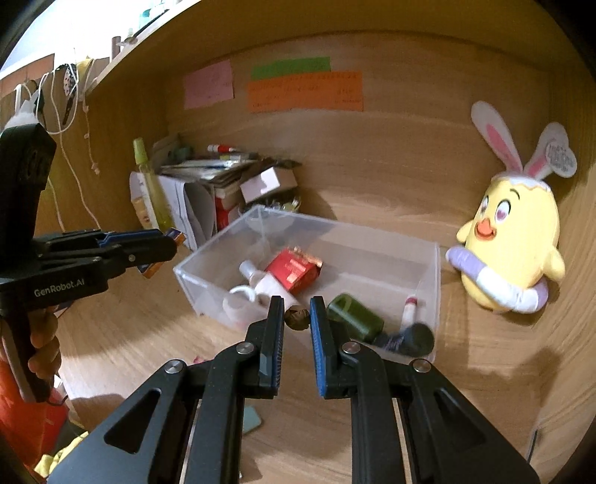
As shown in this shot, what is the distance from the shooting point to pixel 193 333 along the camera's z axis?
248 mm

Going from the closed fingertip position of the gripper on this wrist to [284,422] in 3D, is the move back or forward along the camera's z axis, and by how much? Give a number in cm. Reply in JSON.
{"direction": "forward", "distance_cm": 3.1}

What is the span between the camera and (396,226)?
37.1 cm

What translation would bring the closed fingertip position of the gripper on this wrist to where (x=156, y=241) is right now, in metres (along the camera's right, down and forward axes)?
(-0.101, -0.040, 0.017)

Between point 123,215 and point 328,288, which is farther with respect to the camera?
point 123,215

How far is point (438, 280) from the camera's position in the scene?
0.187 m

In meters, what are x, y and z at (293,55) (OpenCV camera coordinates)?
(0.000, -0.312, 0.279)

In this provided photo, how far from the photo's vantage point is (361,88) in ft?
0.896

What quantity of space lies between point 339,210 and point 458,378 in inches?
12.95

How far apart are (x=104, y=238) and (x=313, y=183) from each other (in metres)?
0.339

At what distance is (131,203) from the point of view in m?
0.438

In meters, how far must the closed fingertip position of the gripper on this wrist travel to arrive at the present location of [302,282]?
0.161

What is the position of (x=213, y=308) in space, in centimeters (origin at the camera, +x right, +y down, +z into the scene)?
(-8.9, 6.8, 23.9)

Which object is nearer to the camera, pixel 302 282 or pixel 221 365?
pixel 221 365

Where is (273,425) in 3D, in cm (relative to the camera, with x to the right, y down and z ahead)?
(-1.7, 15.8, 15.8)

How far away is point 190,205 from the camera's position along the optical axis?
1.104 feet

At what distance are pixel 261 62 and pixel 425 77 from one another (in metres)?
0.272

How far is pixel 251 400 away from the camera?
0.591 feet

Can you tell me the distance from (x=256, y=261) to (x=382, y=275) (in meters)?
0.185

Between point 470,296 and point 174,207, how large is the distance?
19.41 inches

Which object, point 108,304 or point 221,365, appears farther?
point 108,304

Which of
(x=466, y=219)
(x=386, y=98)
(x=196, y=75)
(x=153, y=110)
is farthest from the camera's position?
(x=153, y=110)

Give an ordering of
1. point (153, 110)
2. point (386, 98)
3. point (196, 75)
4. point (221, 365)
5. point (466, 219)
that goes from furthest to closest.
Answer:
point (153, 110) > point (196, 75) > point (466, 219) > point (386, 98) > point (221, 365)

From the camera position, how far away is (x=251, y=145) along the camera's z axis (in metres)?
0.411

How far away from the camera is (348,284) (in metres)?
0.301

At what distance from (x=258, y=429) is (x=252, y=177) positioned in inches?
13.71

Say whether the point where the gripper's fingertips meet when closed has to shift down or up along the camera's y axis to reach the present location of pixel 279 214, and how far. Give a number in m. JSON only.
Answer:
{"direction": "up", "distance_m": 0.082}
